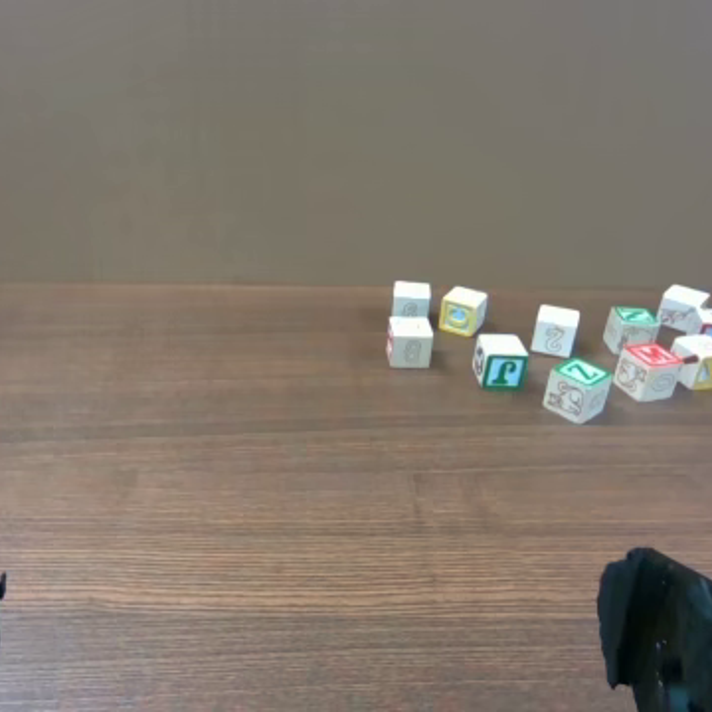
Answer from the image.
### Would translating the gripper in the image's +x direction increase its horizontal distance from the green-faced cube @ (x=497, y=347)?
Nope

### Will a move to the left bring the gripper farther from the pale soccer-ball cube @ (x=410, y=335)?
Yep

